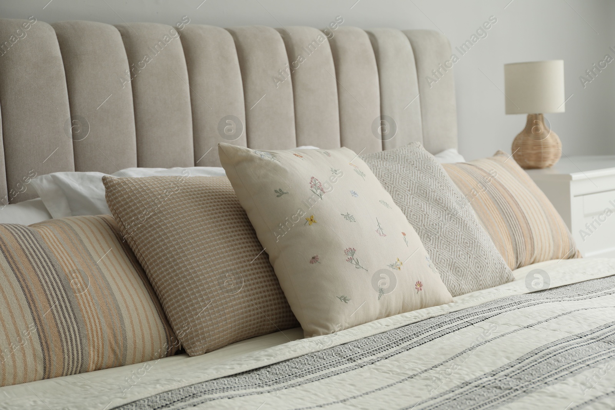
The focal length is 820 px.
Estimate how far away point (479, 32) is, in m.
3.123
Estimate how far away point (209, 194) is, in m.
1.728
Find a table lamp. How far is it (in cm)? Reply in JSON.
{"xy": [534, 102], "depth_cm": 282.5}
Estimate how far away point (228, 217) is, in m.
1.699
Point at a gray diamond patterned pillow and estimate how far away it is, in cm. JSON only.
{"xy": [440, 219], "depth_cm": 190.1}
